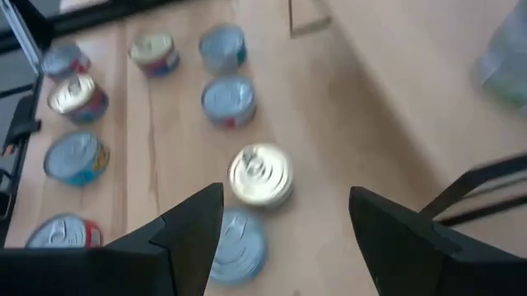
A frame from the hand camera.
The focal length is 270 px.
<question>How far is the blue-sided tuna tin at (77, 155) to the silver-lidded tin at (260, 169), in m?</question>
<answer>Approximately 0.289 metres</answer>
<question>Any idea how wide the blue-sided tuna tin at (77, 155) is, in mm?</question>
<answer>Approximately 93 millimetres</answer>
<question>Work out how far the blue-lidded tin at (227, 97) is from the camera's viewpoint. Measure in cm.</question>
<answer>Approximately 41.9 centimetres</answer>
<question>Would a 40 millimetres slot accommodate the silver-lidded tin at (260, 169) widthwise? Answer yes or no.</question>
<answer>No</answer>
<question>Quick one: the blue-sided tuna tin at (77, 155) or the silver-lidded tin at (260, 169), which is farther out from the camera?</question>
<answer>The blue-sided tuna tin</answer>
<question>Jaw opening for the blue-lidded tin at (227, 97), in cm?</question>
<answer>Approximately 8.6 centimetres</answer>
